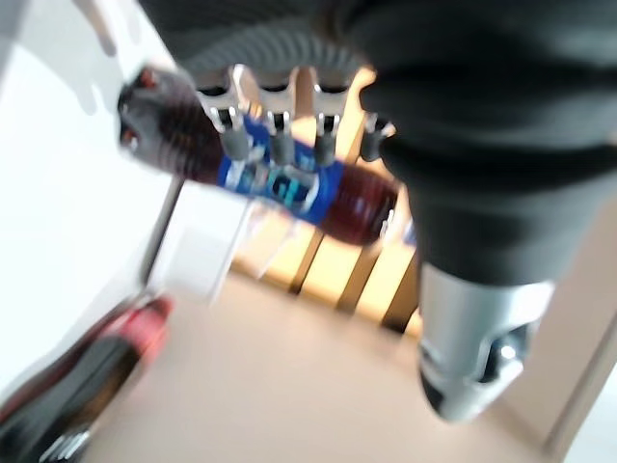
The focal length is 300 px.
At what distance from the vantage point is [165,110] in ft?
0.621

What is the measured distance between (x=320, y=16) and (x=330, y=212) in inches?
5.32

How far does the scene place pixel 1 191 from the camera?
135 millimetres

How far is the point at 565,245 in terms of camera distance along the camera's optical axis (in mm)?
63

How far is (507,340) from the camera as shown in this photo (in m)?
0.080

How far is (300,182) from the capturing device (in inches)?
7.39

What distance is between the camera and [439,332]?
0.292 ft

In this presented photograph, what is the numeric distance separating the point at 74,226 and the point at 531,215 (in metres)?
0.247

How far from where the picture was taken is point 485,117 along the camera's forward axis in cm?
4.9

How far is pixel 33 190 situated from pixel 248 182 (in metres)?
0.109

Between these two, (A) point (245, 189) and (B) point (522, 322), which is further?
(A) point (245, 189)

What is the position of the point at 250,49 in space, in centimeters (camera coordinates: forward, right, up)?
(7.5, -1.6, 4.9)

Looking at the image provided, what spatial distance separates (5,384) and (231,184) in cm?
20.0

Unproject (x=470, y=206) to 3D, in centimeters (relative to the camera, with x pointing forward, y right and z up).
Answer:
(6.2, 3.2, 0.9)

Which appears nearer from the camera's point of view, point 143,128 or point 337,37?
point 337,37

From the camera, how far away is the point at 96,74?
163 millimetres

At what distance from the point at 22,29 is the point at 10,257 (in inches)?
4.35

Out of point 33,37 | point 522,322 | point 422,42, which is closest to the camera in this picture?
point 422,42

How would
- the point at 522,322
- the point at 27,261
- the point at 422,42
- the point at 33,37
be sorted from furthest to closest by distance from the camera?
the point at 27,261 → the point at 33,37 → the point at 522,322 → the point at 422,42

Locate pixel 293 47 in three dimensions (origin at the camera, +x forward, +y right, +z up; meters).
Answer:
(0.073, -0.005, 0.048)

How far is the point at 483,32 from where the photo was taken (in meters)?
0.043

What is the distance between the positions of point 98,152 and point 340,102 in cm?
15.7
